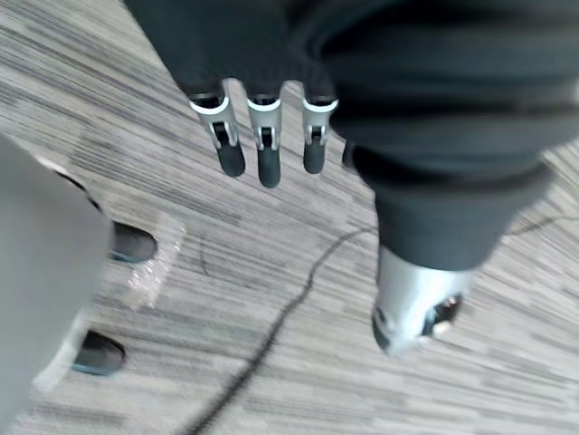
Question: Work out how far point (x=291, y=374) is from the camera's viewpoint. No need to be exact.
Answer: Around 67 cm.

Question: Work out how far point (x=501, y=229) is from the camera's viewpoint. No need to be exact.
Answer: Around 8 cm.

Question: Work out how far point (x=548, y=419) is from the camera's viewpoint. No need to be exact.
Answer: Around 110 cm.

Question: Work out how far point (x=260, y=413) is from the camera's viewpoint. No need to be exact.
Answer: Around 63 cm.

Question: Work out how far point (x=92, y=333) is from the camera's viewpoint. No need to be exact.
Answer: Around 52 cm.

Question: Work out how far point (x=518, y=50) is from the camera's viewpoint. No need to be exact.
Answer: Around 4 cm.

